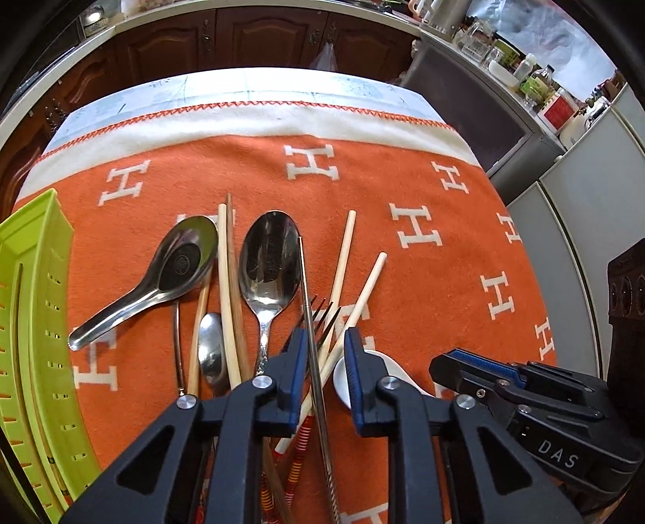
Q1. What's the distance to the point at 426,254 from the camera position? I need it in m. Digits only.
A1. 0.197

Q2. How far back from the lens is the point at 238,127? I need it in m. Digits only.
A2. 0.205

Q3. distance camera the point at 353,237
I need it in m. Digits only.
A3. 0.185

Q4. how far is it the point at 353,237 to the point at 342,227
I need it in m. Digits only.
A4. 0.012

